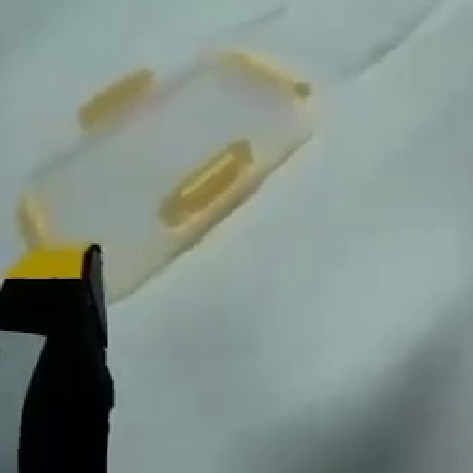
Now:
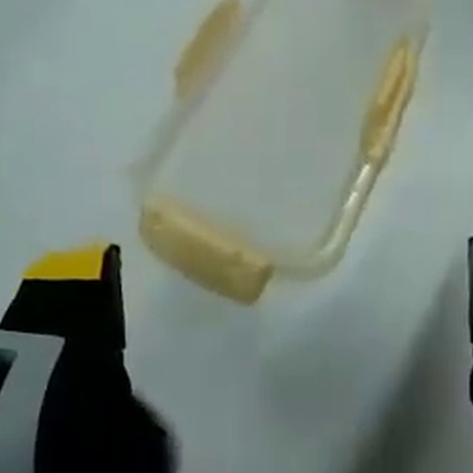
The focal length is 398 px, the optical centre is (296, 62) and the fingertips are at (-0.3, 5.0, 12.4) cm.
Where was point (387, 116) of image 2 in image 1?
[201, 206]
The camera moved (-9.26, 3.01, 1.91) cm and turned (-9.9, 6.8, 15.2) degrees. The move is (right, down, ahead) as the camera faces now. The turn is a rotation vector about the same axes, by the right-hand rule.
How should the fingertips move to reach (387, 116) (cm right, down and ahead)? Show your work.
Same point in image 1: (201, 206)
Lens distortion: large, but it mostly cancels out here
Corrected for the turn = (201, 206) rotated by (9.9, -6.8, -15.2) degrees = (188, 161)
Disparity in x = 188 - 387 = -199 px
Pixels from centre = 188 - 296 = -108 px
Depth = (focal length * move right - pixels from centre * move ahead) / disparity = (398 * (-9.26) - (-108) * 1.91) / (-199) = (-3685.48 - (-206.28)) / (-199) = -3479.2 / (-199) = 17.5 cm
Right of the camera: about 4.1 cm
Down from the camera: about 2.5 cm
Offset = (right, down, depth) - fingertips = (4.1, 2.5, 17.5) - (-0.3, 5.0, 12.4) = (4.4, -2.5, 5.1) cm
Would closing now pinch that exact spot? no
